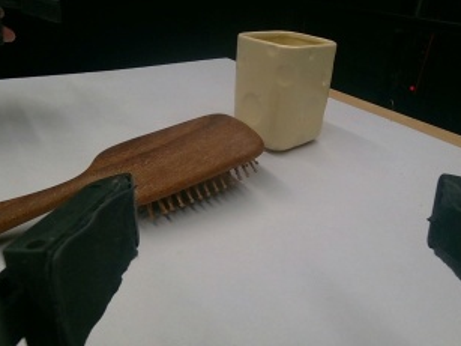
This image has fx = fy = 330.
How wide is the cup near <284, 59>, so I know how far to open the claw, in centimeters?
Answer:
It's about 9.6 centimeters across.
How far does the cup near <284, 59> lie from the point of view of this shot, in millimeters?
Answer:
Roughly 294 millimeters from the viewpoint.
